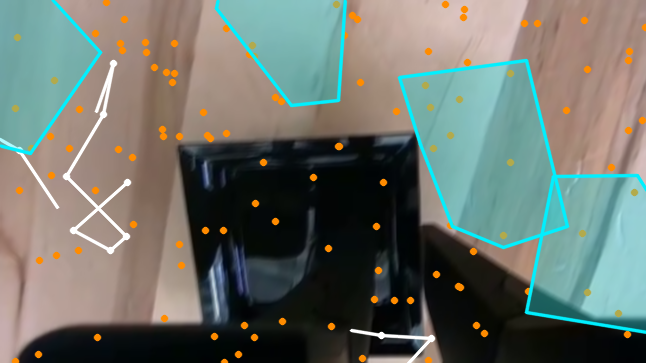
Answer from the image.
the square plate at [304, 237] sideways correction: left by 1.0 in
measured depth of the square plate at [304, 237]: 4.1 in
